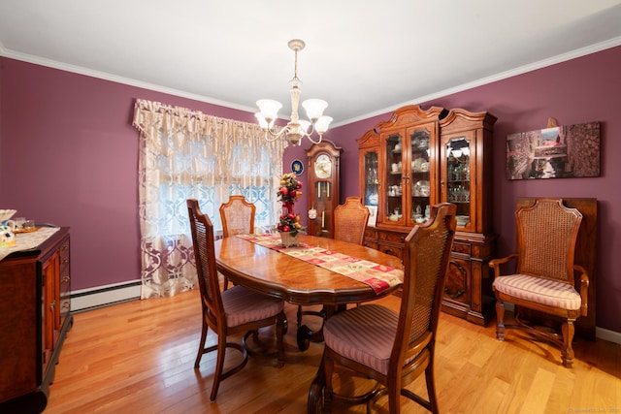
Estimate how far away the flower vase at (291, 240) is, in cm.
203.7
